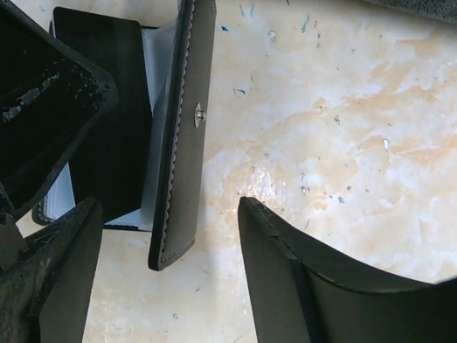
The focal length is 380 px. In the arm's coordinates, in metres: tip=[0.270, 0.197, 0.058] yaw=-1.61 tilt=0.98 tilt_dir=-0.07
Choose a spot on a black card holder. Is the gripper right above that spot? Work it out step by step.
Black card holder: at (137, 159)
Where the gripper would land: (173, 205)
Offset right in the picture ≈ -0.016 m
Offset up in the picture ≈ 0.020 m
Picture right, in the arm's axes = (cos(yaw), sin(yaw)) = (cos(-1.61), sin(-1.61)) = (-0.039, -0.999)
Picture up, in the arm's axes = (-sin(yaw), cos(yaw)) = (0.999, -0.039)
Move = offset right × picture right + offset up × picture up = -0.016 × (-0.039, -0.999) + 0.020 × (0.999, -0.039) = (0.021, 0.015) m
Target = tip + move = (0.270, 0.197) + (0.021, 0.015) = (0.291, 0.212) m
Length of the move = √(0.021² + 0.015²) = 0.026 m
Lined up (within 0.02 m)? 0.026 ≥ 0.02, so no
